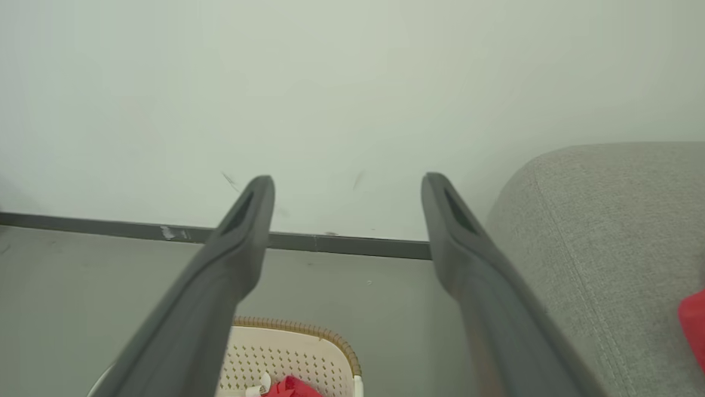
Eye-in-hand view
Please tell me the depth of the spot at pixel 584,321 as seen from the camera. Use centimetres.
27.6 cm
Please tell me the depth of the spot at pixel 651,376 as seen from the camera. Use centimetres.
22.9 cm
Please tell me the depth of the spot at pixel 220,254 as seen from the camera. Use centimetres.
7.8 cm
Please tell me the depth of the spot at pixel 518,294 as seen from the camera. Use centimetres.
7.1 cm
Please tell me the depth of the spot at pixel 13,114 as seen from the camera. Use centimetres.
70.4 cm
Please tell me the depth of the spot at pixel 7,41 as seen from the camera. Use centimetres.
60.2 cm
